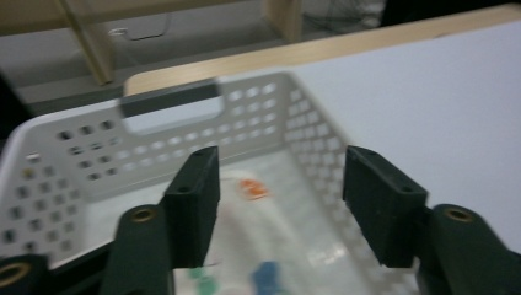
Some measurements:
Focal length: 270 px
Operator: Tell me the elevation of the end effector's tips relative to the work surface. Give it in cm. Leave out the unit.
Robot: 11.7
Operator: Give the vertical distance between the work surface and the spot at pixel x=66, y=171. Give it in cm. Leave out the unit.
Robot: 3.6
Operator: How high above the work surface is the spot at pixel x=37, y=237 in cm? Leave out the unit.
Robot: 4.8
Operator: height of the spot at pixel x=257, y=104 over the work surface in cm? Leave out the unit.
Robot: 5.7
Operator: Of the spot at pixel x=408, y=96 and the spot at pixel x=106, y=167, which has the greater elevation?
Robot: spot at pixel x=106, y=167
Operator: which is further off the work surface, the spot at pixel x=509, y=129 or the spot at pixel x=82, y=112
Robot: spot at pixel x=82, y=112
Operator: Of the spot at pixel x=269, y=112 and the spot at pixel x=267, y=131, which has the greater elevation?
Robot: spot at pixel x=269, y=112
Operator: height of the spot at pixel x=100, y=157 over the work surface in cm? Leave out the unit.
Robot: 3.9
